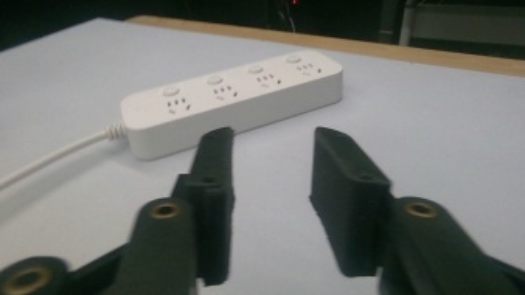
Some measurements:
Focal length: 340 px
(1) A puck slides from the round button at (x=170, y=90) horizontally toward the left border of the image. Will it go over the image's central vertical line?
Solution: No.
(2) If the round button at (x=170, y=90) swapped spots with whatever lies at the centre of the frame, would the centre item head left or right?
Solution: Left.
